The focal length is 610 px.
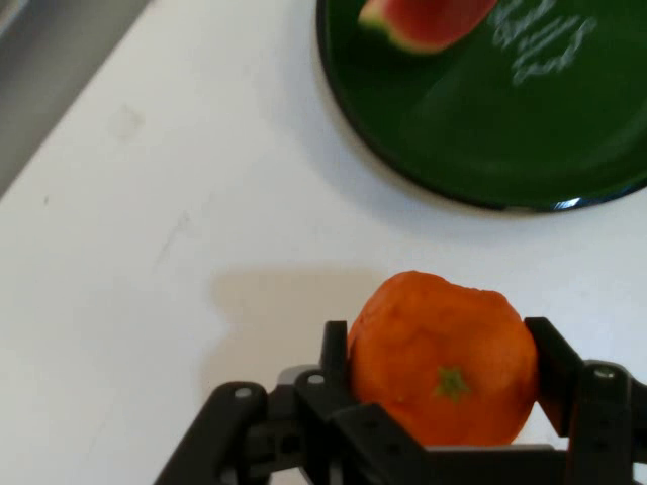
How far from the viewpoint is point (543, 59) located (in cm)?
34.2

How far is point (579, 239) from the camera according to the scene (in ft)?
1.08

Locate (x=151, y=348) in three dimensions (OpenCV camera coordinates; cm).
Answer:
(-10.0, 6.2, 35.7)

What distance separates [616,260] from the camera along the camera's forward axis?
0.32m

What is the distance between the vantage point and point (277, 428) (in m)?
0.13

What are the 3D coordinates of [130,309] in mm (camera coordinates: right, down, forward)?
(-114, 40, 362)

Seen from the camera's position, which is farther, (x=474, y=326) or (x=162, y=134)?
(x=162, y=134)

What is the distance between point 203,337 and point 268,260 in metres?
0.06

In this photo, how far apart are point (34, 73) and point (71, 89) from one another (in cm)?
2.7

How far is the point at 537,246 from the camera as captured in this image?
332mm

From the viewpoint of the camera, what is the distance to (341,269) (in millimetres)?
346

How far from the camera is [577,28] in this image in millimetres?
341

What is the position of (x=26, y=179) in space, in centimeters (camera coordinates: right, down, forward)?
(-18.5, -3.9, 38.5)

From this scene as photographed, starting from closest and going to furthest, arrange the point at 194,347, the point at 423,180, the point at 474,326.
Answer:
1. the point at 474,326
2. the point at 423,180
3. the point at 194,347

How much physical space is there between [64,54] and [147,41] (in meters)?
0.05

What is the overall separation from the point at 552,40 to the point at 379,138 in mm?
114

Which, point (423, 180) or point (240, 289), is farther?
point (240, 289)

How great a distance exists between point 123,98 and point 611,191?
0.28 metres

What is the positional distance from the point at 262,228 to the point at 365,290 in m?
0.07

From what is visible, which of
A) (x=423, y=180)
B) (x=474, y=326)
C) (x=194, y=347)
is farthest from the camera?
(x=194, y=347)

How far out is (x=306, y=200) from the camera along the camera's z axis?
355mm

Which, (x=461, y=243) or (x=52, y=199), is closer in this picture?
(x=461, y=243)

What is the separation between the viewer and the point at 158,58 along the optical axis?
1.260ft
